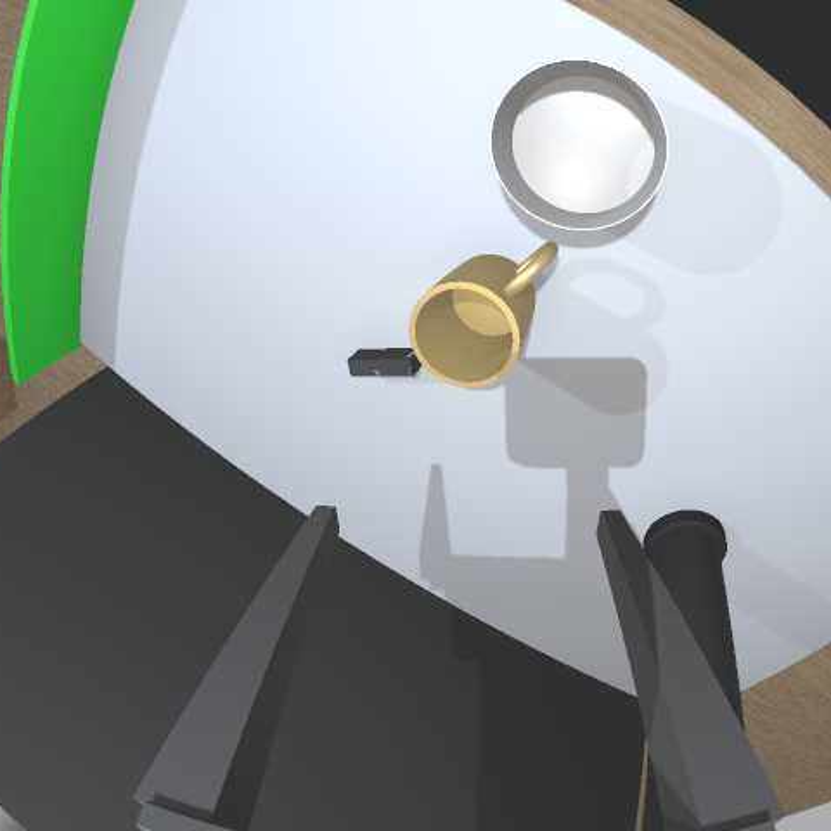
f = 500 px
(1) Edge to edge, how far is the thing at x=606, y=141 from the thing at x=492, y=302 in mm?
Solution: 17
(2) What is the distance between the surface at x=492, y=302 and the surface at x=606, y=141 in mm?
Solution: 159
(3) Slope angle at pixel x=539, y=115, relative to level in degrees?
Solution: 0
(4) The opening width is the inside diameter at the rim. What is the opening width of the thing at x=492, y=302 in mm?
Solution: 68
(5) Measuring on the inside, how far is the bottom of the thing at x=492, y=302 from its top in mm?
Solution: 84
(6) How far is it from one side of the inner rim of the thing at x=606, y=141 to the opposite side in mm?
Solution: 106
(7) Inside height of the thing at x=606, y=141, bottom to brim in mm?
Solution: 70
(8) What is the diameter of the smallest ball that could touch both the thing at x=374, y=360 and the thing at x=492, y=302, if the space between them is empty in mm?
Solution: 46
